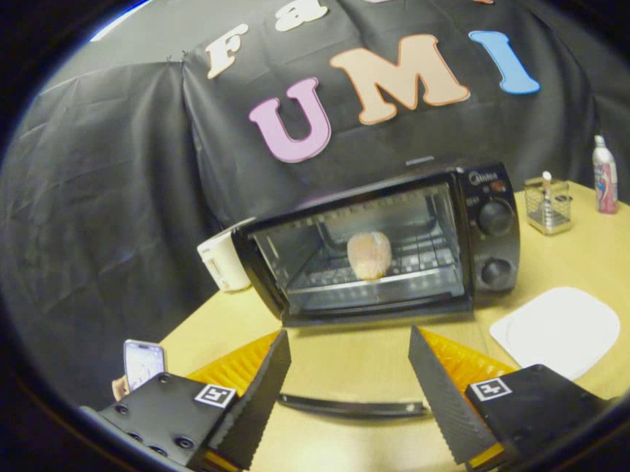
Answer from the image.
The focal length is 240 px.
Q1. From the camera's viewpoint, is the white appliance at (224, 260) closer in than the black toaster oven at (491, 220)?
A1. No.

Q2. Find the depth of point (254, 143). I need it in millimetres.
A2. 807 millimetres.

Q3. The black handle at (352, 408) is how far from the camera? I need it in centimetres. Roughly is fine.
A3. 17 centimetres.

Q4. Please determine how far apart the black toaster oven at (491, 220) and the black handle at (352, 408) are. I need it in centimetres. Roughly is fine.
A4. 25 centimetres.

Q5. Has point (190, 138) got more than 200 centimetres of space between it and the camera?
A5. No.

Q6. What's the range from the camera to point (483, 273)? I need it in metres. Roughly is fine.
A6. 0.22 metres.

